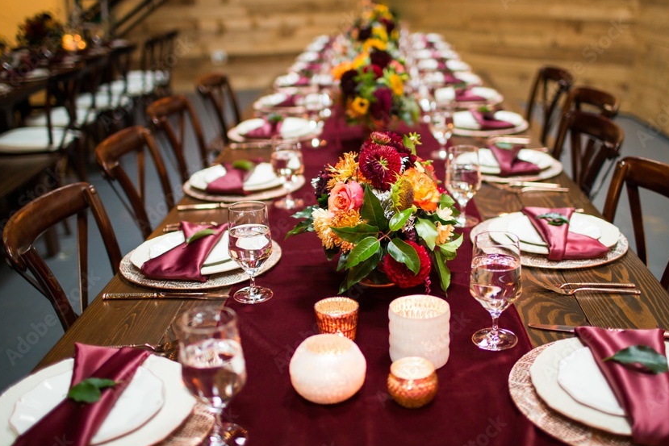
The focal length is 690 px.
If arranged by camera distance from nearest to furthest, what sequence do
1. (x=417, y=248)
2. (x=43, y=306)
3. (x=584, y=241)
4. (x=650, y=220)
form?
(x=417, y=248)
(x=584, y=241)
(x=43, y=306)
(x=650, y=220)

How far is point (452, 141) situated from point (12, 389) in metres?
1.97

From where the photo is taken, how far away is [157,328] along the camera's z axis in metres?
1.32

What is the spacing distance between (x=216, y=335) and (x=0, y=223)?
11.5ft

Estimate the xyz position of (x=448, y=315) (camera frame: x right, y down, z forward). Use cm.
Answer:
(18, 15, 111)

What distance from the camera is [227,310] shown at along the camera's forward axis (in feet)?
3.14

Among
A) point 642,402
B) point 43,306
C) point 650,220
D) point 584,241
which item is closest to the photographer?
point 642,402

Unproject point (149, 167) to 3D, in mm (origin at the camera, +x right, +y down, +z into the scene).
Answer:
(-1432, -432, 5437)

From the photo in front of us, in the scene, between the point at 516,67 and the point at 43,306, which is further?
the point at 516,67

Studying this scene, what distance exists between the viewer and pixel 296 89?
3.88 meters

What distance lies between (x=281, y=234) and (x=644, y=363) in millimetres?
1006

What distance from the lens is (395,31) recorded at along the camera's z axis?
13.9 feet

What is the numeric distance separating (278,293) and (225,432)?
465 mm

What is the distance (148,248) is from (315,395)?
726mm

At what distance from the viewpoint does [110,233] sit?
186 centimetres

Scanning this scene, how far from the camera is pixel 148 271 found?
1508 mm

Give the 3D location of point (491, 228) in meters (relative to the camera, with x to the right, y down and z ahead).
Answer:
(0.38, 0.01, 1.69)

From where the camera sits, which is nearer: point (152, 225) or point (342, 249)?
point (342, 249)

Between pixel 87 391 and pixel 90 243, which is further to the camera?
pixel 90 243

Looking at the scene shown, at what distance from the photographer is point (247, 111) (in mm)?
3473

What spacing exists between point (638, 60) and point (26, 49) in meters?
5.31

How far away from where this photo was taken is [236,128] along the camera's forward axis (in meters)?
2.93

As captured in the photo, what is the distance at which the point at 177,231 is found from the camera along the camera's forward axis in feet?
5.59
